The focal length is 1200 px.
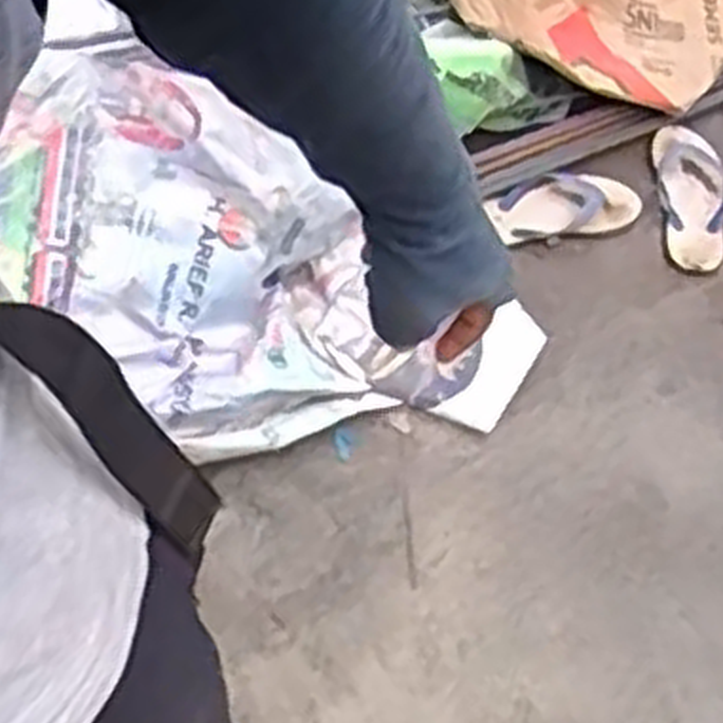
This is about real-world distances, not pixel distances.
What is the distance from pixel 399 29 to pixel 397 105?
35 mm

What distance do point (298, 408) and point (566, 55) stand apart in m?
0.594

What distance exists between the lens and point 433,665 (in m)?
1.291

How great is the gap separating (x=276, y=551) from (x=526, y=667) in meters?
0.290

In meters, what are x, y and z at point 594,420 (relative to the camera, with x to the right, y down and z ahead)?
(0.284, 0.068, 1.454)

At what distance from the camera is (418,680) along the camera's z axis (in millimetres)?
1282

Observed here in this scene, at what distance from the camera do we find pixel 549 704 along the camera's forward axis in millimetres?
1274

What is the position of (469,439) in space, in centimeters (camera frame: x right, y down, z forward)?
(13.0, 8.8, 142.7)

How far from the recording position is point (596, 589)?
1341mm

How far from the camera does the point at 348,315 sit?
1.449m

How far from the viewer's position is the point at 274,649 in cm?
129.3

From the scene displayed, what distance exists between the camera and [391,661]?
50.82 inches

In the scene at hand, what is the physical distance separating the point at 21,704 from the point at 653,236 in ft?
4.009

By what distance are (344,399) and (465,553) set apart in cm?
22.0

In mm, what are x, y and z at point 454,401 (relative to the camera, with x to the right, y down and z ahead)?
(111, 44, 1421)

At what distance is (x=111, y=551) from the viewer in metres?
0.575

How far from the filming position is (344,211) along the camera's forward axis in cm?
140.3

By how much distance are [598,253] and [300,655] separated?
2.134 ft
